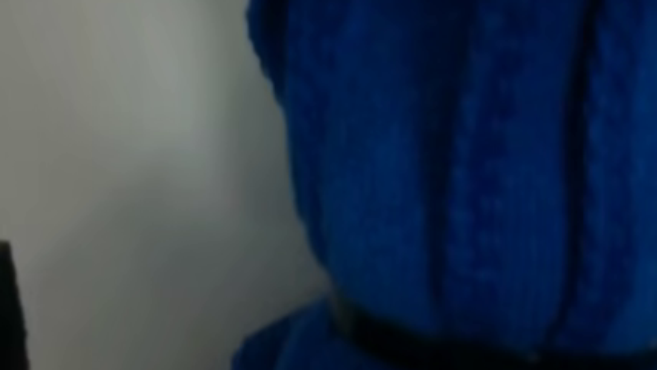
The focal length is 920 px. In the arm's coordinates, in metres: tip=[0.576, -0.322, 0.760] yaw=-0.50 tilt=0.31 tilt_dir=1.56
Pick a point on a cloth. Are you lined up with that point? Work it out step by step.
Cloth: at (542, 60)
Going straight down, the gripper lands at: (419, 320)
Offset right in the picture: about 0.015 m
Offset up in the picture: about 0.035 m
Picture right, in the arm's axes = (cos(yaw), sin(yaw)) = (cos(-0.50), sin(-0.50)) = (0.878, -0.479)
Picture up, in the arm's axes = (-sin(yaw), cos(yaw)) = (0.479, 0.878)
Move = offset right * picture right + offset up * picture up = 0.015 * (0.878, -0.479) + 0.035 * (0.479, 0.878) = (0.030, 0.024) m
New position = tip + move = (0.576, -0.322) + (0.030, 0.024) = (0.606, -0.298) m
Distance to move = sqrt(0.030^2 + 0.024^2) = 0.038 m
Lined up (within 0.02 m)? 0.038 >= 0.02, so no
